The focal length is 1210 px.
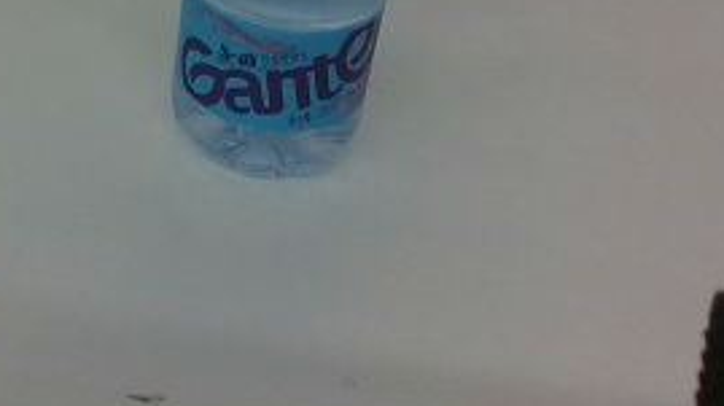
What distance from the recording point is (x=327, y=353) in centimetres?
34.3

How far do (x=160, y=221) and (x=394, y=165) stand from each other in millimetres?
90

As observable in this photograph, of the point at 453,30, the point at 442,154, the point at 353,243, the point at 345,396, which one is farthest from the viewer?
the point at 453,30

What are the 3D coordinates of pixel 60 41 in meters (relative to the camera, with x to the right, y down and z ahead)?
(-0.112, -0.060, 0.443)

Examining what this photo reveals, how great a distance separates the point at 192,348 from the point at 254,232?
0.056 metres

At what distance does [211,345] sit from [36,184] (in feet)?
0.277

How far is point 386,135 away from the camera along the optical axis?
0.436 m

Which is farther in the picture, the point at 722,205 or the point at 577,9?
the point at 577,9

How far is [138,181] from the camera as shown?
1.268 feet

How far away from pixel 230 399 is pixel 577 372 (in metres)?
0.101

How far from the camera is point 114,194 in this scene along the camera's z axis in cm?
37.9

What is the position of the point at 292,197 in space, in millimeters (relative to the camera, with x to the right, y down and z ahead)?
(-22, -2, 396)

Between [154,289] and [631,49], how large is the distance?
25.9 cm

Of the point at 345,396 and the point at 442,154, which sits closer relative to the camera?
the point at 345,396

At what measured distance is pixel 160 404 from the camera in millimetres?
315

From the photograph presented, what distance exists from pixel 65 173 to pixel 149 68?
0.071 metres

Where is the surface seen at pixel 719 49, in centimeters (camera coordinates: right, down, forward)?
(14.8, -6.5, 54.0)

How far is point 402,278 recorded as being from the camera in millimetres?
376

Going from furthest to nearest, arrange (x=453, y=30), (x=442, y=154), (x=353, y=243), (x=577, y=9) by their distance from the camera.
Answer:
(x=577, y=9), (x=453, y=30), (x=442, y=154), (x=353, y=243)

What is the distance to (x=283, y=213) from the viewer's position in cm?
38.9

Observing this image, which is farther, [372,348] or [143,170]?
[143,170]

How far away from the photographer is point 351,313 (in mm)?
359

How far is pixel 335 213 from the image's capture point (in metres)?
0.395
